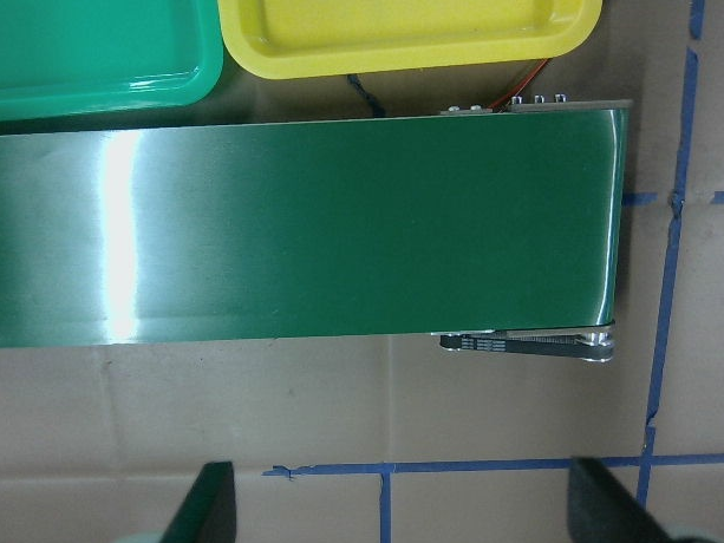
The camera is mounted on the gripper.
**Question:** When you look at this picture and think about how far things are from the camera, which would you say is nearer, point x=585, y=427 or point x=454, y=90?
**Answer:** point x=454, y=90

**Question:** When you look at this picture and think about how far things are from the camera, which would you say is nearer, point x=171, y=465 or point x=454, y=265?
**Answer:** point x=454, y=265

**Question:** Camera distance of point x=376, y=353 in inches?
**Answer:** 18.6

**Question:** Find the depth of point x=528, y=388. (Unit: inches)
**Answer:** 18.9

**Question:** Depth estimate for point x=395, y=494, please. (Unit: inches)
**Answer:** 20.0

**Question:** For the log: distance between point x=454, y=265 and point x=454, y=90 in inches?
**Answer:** 5.5

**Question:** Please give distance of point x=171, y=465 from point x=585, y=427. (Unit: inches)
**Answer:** 14.8

